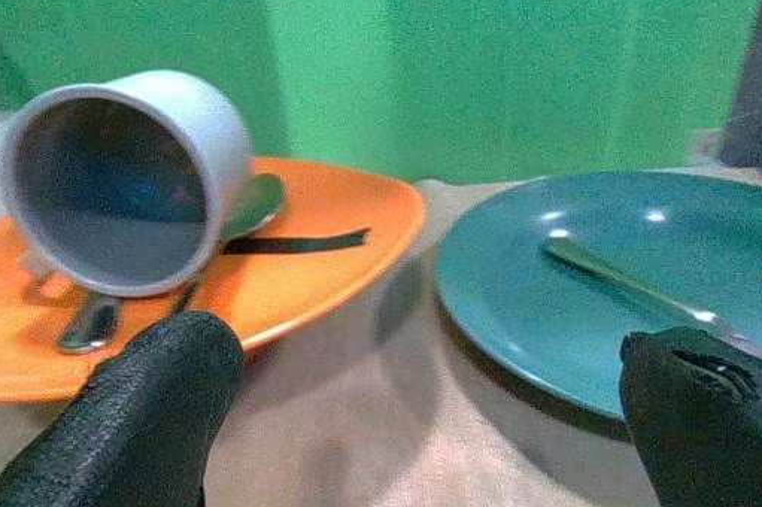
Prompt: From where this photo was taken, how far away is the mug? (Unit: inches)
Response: 10.2

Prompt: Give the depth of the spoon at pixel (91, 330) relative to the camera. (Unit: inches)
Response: 8.9

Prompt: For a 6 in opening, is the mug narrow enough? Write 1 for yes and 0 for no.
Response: 1

